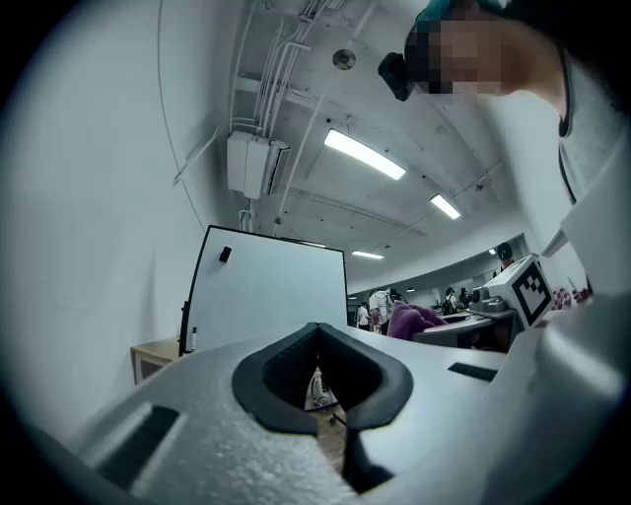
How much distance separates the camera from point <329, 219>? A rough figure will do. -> 3.9 metres.
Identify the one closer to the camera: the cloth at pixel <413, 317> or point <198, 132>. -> The cloth at pixel <413, 317>.
